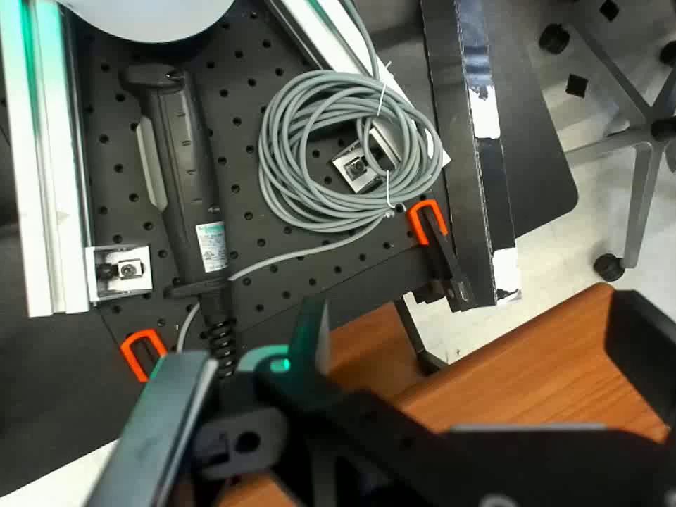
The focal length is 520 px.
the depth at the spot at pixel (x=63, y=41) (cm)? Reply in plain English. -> The depth of the spot at pixel (x=63, y=41) is 41.9 centimetres.
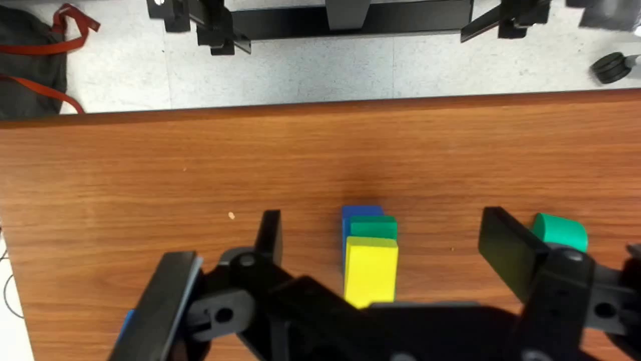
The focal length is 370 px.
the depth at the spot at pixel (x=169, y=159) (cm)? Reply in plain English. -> The depth of the spot at pixel (x=169, y=159) is 27.1 centimetres.
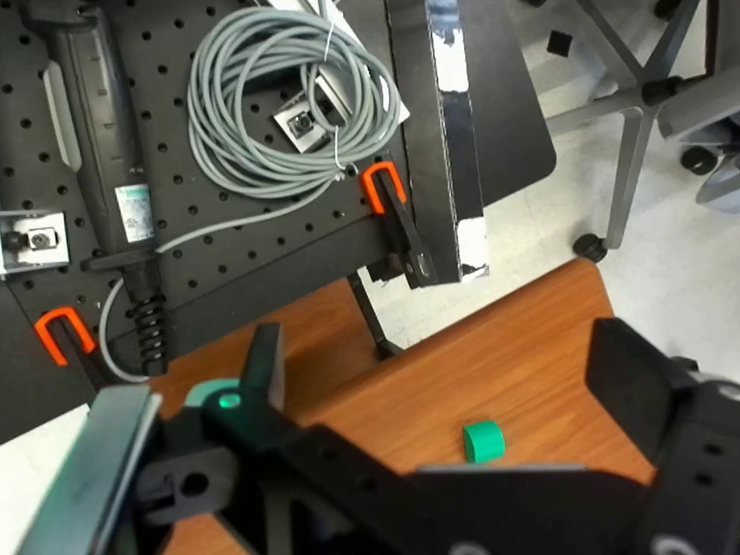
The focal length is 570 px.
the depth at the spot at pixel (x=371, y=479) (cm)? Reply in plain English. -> The depth of the spot at pixel (x=371, y=479) is 8.6 centimetres.
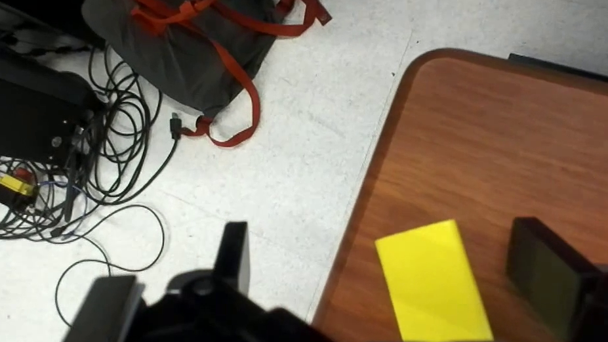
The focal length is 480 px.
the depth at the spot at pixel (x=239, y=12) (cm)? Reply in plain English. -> The depth of the spot at pixel (x=239, y=12) is 99.2 centimetres.
